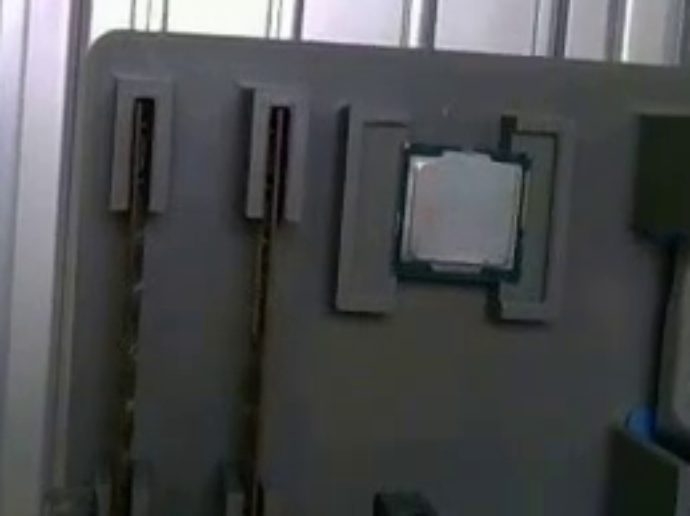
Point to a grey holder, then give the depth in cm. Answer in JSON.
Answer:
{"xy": [321, 421], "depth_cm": 31.1}

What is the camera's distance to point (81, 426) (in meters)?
0.30

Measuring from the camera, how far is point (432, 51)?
30.6 cm

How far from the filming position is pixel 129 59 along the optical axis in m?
0.29

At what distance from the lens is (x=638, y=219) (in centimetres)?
32.0

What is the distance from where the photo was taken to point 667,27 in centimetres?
32.5

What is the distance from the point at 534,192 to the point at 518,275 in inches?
0.93

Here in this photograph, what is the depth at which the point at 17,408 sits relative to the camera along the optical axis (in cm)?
29.9

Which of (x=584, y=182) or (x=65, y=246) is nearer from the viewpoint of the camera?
(x=65, y=246)

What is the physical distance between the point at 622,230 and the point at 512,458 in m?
0.07

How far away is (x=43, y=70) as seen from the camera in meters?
0.29

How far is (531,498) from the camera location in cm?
32.8

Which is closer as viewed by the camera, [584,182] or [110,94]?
[110,94]

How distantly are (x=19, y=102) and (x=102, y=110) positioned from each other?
0.082 ft

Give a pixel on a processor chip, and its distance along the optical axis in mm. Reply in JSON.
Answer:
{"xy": [459, 208], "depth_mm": 300}

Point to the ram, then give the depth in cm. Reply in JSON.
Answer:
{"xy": [257, 344], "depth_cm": 30.0}

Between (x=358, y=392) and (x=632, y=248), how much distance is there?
3.54 inches

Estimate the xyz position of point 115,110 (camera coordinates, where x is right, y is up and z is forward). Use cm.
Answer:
(-6.2, 4.0, 27.8)

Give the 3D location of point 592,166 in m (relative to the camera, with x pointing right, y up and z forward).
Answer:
(0.070, 0.027, 0.318)
